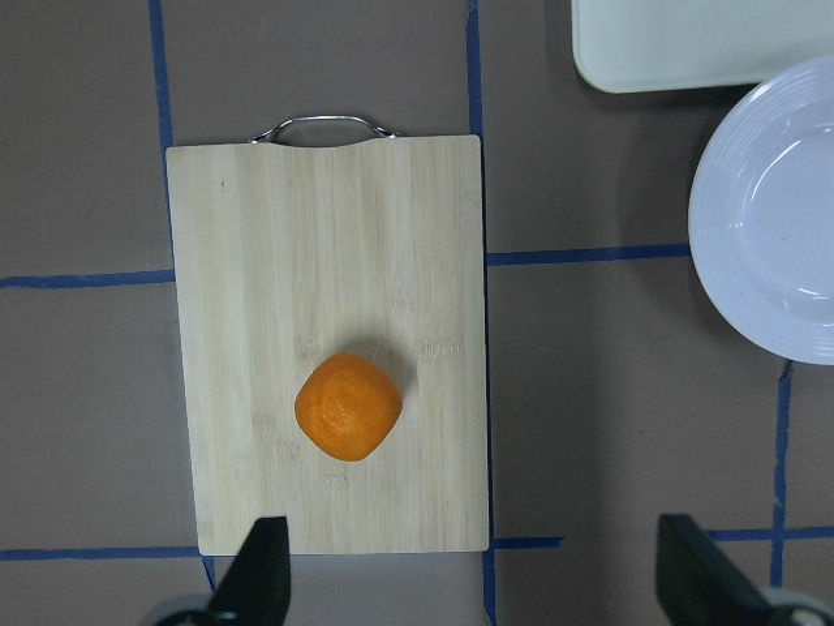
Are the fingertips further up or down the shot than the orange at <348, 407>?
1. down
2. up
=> 1.
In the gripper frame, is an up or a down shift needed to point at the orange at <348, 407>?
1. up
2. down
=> 2.
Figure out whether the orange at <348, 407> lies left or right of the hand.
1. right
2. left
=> 2.
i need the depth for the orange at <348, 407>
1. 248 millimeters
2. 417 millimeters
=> 2.
